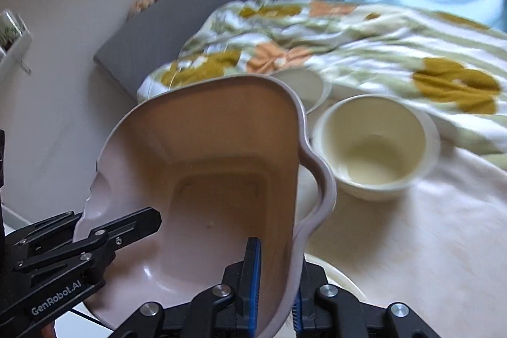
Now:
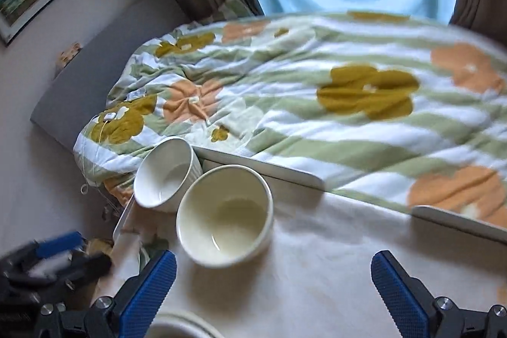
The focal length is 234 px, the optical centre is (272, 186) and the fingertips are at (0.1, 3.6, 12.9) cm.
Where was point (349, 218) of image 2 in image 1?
[480, 175]
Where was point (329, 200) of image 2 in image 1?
[462, 155]
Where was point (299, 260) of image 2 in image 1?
[435, 209]
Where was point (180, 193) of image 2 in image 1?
[313, 115]
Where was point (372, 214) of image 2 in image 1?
[499, 175]
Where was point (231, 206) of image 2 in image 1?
[369, 143]
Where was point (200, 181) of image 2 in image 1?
[349, 102]
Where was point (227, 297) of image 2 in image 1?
[351, 242]
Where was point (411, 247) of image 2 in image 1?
out of view
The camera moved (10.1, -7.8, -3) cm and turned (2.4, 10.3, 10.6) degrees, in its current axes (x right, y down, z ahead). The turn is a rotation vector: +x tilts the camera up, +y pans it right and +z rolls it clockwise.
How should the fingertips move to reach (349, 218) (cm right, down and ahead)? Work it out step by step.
Same point in image 1: (480, 175)
Lens distortion: too large to triangulate
Depth: about 24.8 cm
Right of the camera: about 8.5 cm
Down from the camera: about 3.5 cm
From the fingertips = (right, down, depth) - fingertips = (8.5, 3.5, 24.8) - (0.1, 3.6, 12.9) = (8.4, -0.1, 11.9) cm
Between the fingers? no
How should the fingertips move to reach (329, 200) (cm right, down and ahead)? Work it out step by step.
Same point in image 1: (462, 155)
Lens distortion: too large to triangulate
Depth: about 26.1 cm
Right of the camera = (x - centre x) * depth / focal length = (329 - 272) * 26.1 / 234 = 6.4 cm
Down from the camera = (y - centre y) * depth / focal length = (200 - 186) * 26.1 / 234 = 1.6 cm
From the fingertips = (right, down, depth) - fingertips = (6.4, 1.6, 26.1) - (0.1, 3.6, 12.9) = (6.3, -2.0, 13.2) cm
Between the fingers? no
